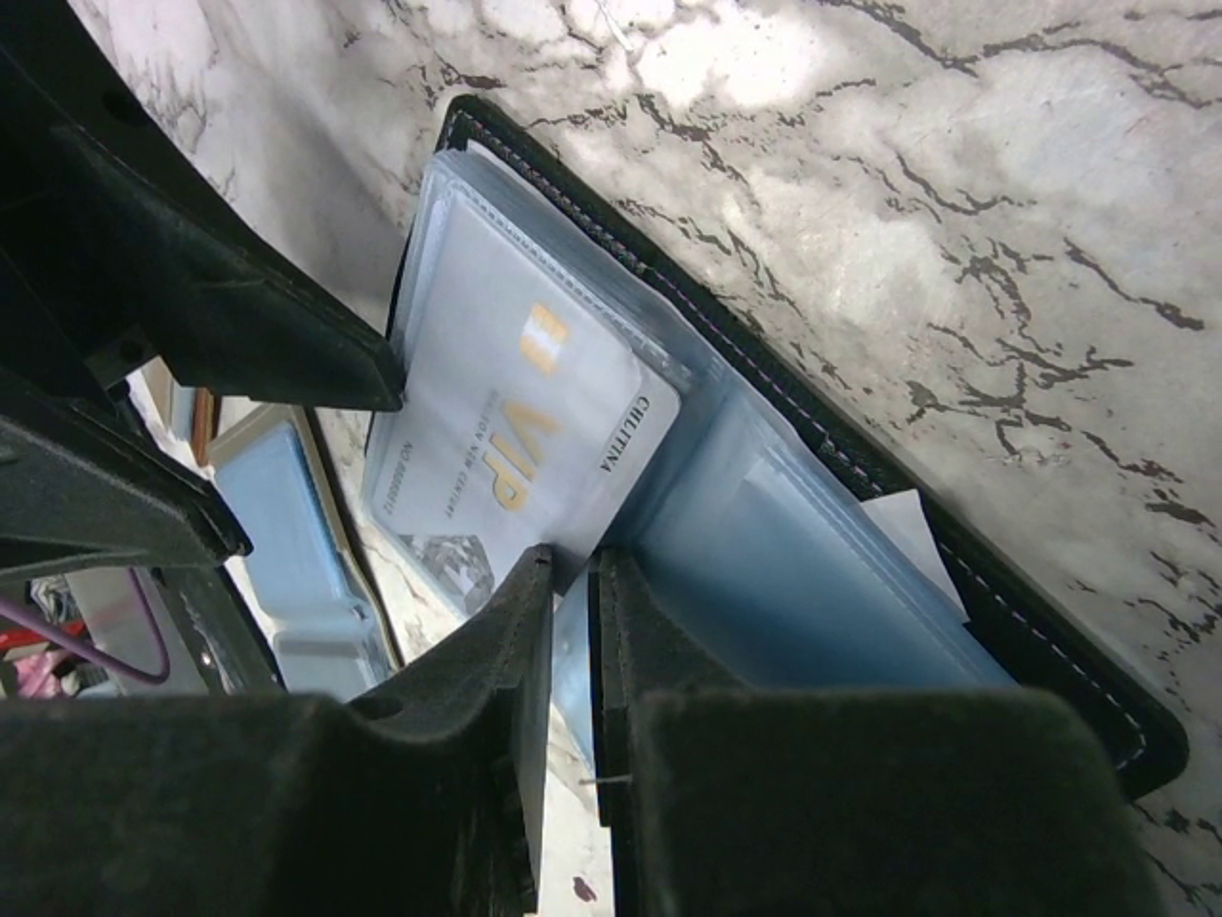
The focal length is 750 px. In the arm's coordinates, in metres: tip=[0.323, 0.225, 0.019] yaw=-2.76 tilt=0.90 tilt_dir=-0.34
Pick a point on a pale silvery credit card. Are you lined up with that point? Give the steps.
Pale silvery credit card: at (524, 438)
Where the gripper would land if it went straight down: (587, 561)
Gap right in the picture ~ -0.006 m
Gap up in the picture ~ 0.027 m
Picture right, in the arm's axes = (cos(yaw), sin(yaw)) = (cos(-2.76), sin(-2.76)) = (-0.928, -0.372)
Picture up, in the arm's axes = (-sin(yaw), cos(yaw)) = (0.372, -0.928)
Move = gap right * picture right + gap up * picture up = -0.006 * (-0.928, -0.372) + 0.027 * (0.372, -0.928) = (0.016, -0.023) m
Goal = tip + move = (0.323, 0.225) + (0.016, -0.023) = (0.339, 0.202) m
Distance to move = sqrt(0.016**2 + (-0.023)**2) = 0.028 m
Lined up (within 0.02 m)? 0.028 >= 0.02, so no
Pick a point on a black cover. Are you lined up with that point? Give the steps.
Black cover: at (1033, 639)
Where the gripper would land if it went straight down: (587, 561)
Gap right in the picture ~ 0.079 m
Gap up in the picture ~ 0.014 m (measured parallel to the ground, though from here the point appears below the landing spot)
Picture right, in the arm's axes = (cos(yaw), sin(yaw)) = (cos(-2.76), sin(-2.76)) = (-0.928, -0.372)
Picture up, in the arm's axes = (-sin(yaw), cos(yaw)) = (0.372, -0.928)
Move = gap right * picture right + gap up * picture up = 0.079 * (-0.928, -0.372) + 0.014 * (0.372, -0.928) = (-0.068, -0.042) m
Goal = tip + move = (0.323, 0.225) + (-0.068, -0.042) = (0.255, 0.183) m
Distance to move = sqrt((-0.068)**2 + (-0.042)**2) = 0.080 m
Lined up (within 0.02 m)? 0.080 >= 0.02, so no
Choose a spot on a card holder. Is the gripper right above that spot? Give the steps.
Card holder: at (732, 574)
Where the gripper would land if it went straight down: (587, 561)
Gap right in the picture ~ 0.035 m
Gap up in the picture ~ 0.010 m
Picture right, in the arm's axes = (cos(yaw), sin(yaw)) = (cos(-2.76), sin(-2.76)) = (-0.928, -0.372)
Picture up, in the arm's axes = (-sin(yaw), cos(yaw)) = (0.372, -0.928)
Move = gap right * picture right + gap up * picture up = 0.035 * (-0.928, -0.372) + 0.010 * (0.372, -0.928) = (-0.029, -0.022) m
Goal = tip + move = (0.323, 0.225) + (-0.029, -0.022) = (0.294, 0.203) m
Distance to move = sqrt((-0.029)**2 + (-0.022)**2) = 0.036 m
Lined up (within 0.02 m)? 0.036 >= 0.02, so no
